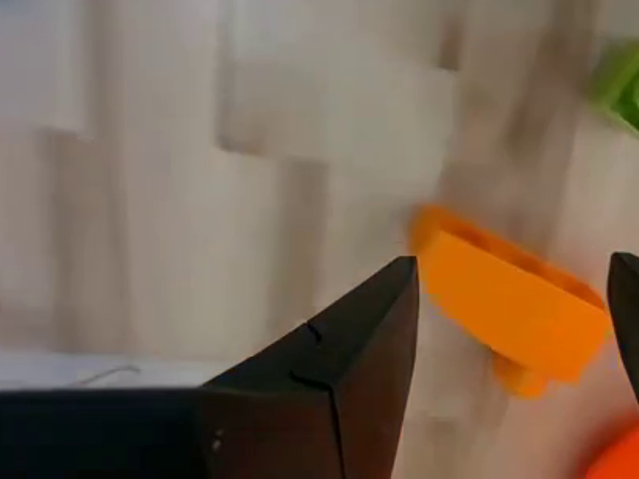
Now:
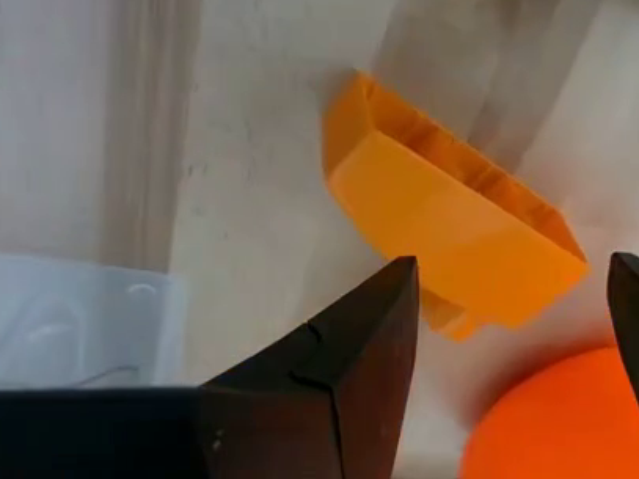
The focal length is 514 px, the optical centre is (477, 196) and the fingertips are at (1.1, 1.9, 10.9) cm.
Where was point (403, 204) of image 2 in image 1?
[469, 283]
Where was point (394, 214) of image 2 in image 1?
[465, 291]
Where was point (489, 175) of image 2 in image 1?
[528, 260]
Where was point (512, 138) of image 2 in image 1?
[538, 234]
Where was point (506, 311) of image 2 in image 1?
[563, 367]
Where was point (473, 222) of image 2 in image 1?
[522, 292]
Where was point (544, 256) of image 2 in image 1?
[580, 315]
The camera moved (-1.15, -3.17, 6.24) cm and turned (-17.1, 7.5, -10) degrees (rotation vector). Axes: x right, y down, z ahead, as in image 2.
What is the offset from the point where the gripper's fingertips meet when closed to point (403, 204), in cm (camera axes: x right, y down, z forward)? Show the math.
Match in image 1: (469, 283)
Lens distortion: small
With the camera's turn undone = (469, 283) rotated by (17.1, -7.5, 10) degrees = (400, 120)
Shift in y = 120 − 204 = -84 px
Pixels from centre = 120 − 196 = -76 px
Depth = (focal length × move down − pixels from centre × move ahead) ÷ shift = (514 × (-3.17) − (-76) × 6.24) ÷ (-84) = (-1629.38 − (-474.24)) ÷ (-84) = -1155.14 ÷ (-84) = 13.8 cm
Right of the camera = (x − centre x) × depth ÷ focal length = (403 − 477) × 13.8 ÷ 514 = -2.0 cm
Down from the camera = (y − centre y) × depth ÷ focal length = (204 − 196) × 13.8 ÷ 514 = 0.2 cm
Offset = (right, down, depth) − fingertips = (-2.0, 0.2, 13.8) − (1.1, 1.9, 10.9) = (-3.1, -1.7, 2.9) cm
Between the fingers? no
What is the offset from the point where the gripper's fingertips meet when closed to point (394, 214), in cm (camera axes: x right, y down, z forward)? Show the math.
Match in image 1: (465, 291)
Lens distortion: small
With the camera's turn undone = (465, 291) rotated by (17.1, -7.5, 10) degrees = (394, 128)
Shift in y = 128 − 214 = -86 px
Pixels from centre = 128 − 196 = -68 px
Depth = (focal length × move down − pixels from centre × move ahead) ÷ shift = (514 × (-3.17) − (-68) × 6.24) ÷ (-86) = (-1629.38 − (-424.32)) ÷ (-86) = -1205.06 ÷ (-86) = 14.0 cm
Right of the camera = (x − centre x) × depth ÷ focal length = (394 − 477) × 14.0 ÷ 514 = -2.3 cm
Down from the camera = (y − centre y) × depth ÷ focal length = (214 − 196) × 14.0 ÷ 514 = 0.5 cm
Offset = (right, down, depth) − fingertips = (-2.3, 0.5, 14.0) − (1.1, 1.9, 10.9) = (-3.4, -1.4, 3.1) cm
Between the fingers? no
